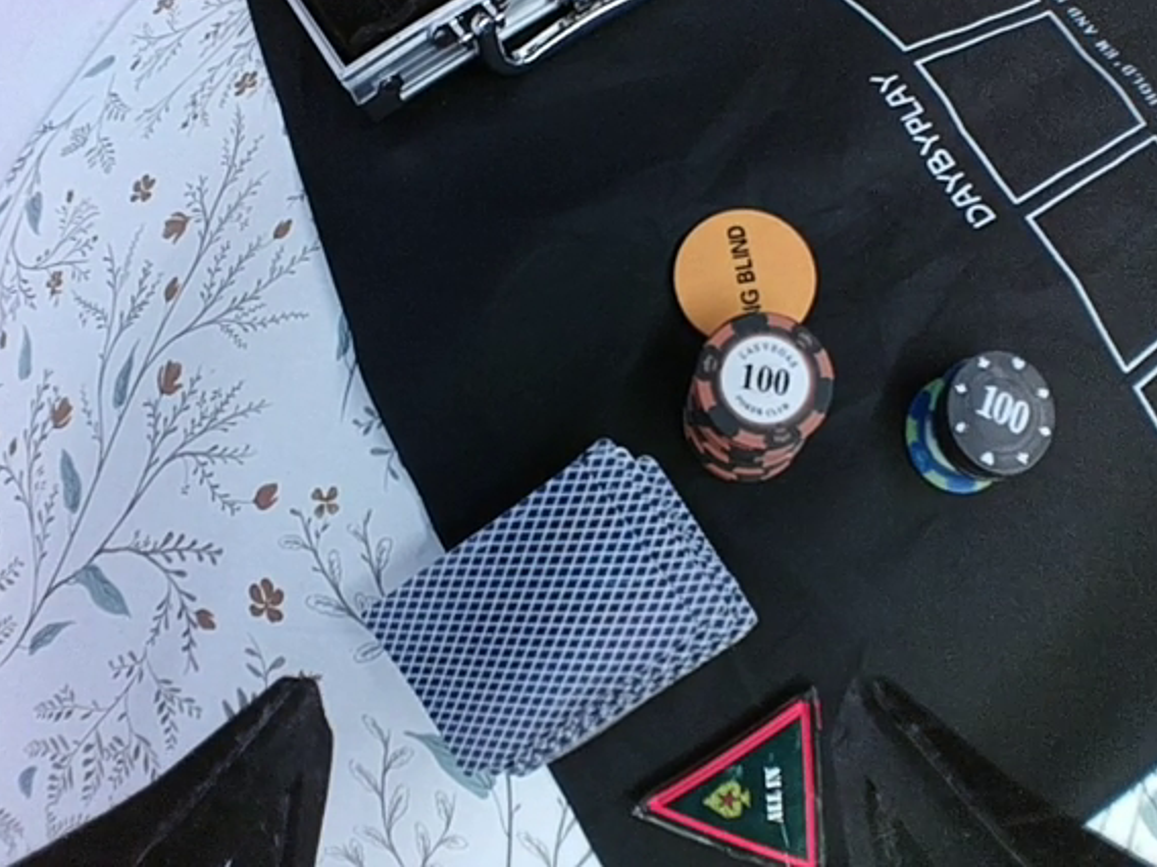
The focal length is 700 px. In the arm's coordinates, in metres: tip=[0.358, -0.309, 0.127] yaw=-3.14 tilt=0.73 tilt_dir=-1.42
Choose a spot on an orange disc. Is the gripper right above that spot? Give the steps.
Orange disc: pixel (741, 264)
Spot straight below the gripper: (627, 645)
Gap right in the picture ≈ 0.039 m
Gap up in the picture ≈ 0.121 m
Picture right, in the arm's axes = (cos(yaw), sin(yaw)) = (cos(-3.14), sin(-3.14)) = (-1.000, -0.002)
Picture up, in the arm's axes = (-sin(yaw), cos(yaw)) = (0.002, -1.000)
Move = gap right × picture right + gap up × picture up = 0.039 × (-1.000, -0.002) + 0.121 × (0.002, -1.000) = (-0.039, -0.121) m
Target = tip + move = (0.358, -0.309) + (-0.039, -0.121) = (0.319, -0.430) m
Length of the move = √((-0.039)² + (-0.121)²) = 0.127 m
Lined up (within 0.02 m)? 0.127 ≥ 0.02, so no
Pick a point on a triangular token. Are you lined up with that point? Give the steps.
Triangular token: pixel (745, 804)
Spot straight below the gripper: (627, 645)
Gap right in the picture ≈ 0.036 m
Gap up in the picture ≈ -0.057 m
Picture right, in the arm's axes = (cos(yaw), sin(yaw)) = (cos(-3.14), sin(-3.14)) = (-1.000, -0.002)
Picture up, in the arm's axes = (-sin(yaw), cos(yaw)) = (0.002, -1.000)
Move = gap right × picture right + gap up × picture up = 0.036 × (-1.000, -0.002) + (-0.057) × (0.002, -1.000) = (-0.036, 0.057) m
Target = tip + move = (0.358, -0.309) + (-0.036, 0.057) = (0.322, -0.252) m
Length of the move = √((-0.036)² + 0.057²) = 0.067 m
Lined up (within 0.02 m)? 0.067 ≥ 0.02, so no
